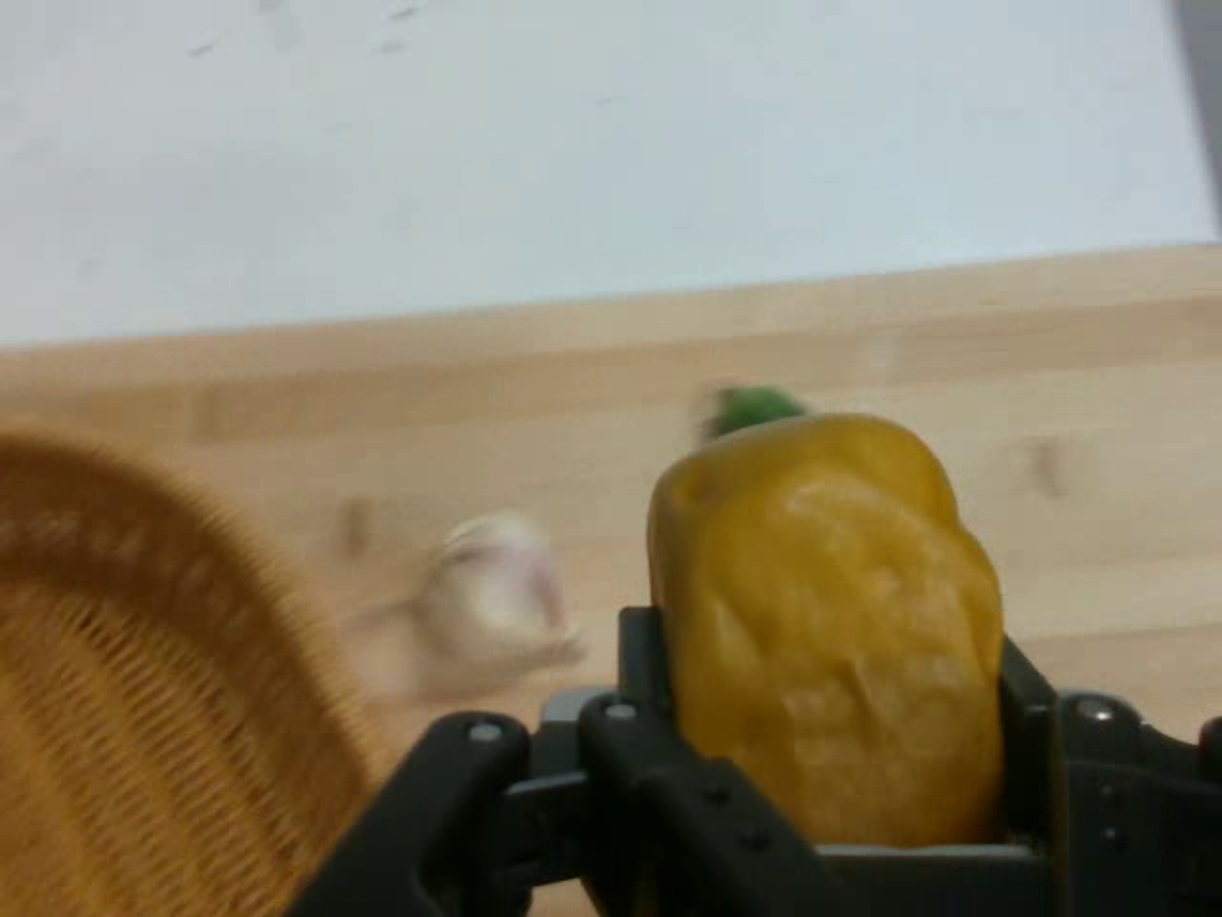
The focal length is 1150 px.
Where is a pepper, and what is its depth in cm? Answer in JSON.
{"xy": [829, 629], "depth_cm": 14.2}
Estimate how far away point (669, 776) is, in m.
0.112
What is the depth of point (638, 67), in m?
0.450
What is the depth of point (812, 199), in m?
0.450
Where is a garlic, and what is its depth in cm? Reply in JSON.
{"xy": [487, 593], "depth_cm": 38.4}
